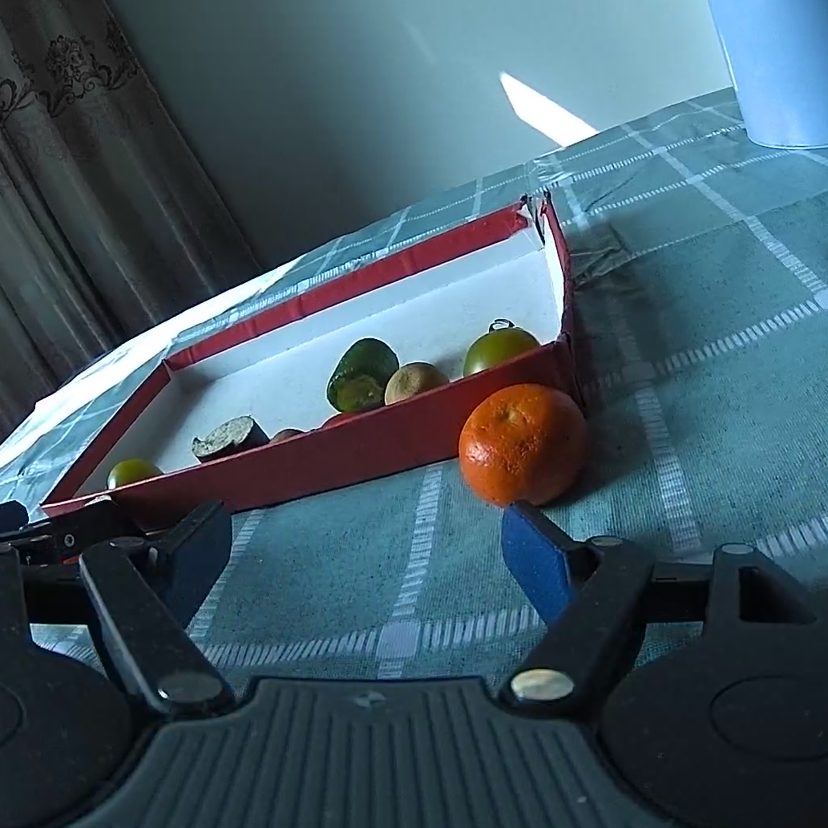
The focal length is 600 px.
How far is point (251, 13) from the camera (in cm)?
111.3
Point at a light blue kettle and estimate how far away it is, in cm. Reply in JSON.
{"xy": [807, 48], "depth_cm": 27.4}
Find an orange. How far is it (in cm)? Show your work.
Position in the image: (523, 442)
Edge pixels: (458, 445), (586, 442)
Span in pixels = √((586 − 458)² + (445 − 442)²) = 128 px
True span ≈ 4.1 cm
Distance = focal length × true span ÷ span in pixels = 600 × 4.1 ÷ 128 = 19.2 cm
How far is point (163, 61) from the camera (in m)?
1.26
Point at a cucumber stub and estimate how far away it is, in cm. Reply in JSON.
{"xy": [357, 385], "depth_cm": 28.7}
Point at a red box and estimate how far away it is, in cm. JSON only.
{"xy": [429, 298], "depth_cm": 38.2}
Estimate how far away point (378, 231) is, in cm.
64.4
